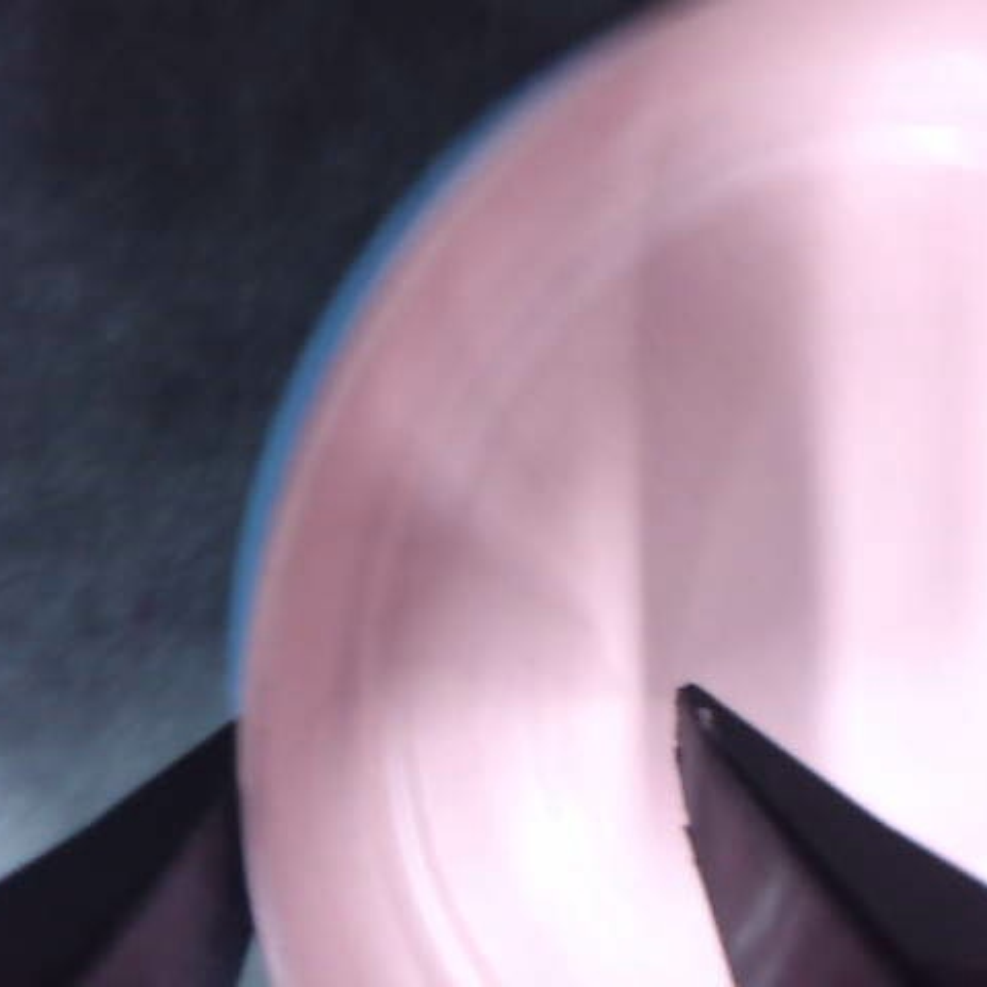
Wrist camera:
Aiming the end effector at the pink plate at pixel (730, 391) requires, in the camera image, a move up.
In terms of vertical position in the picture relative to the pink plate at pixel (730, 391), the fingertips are further down.
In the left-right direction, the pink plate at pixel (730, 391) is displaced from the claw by 39 millimeters right.
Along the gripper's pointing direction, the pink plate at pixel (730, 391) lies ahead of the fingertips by 44 millimeters.
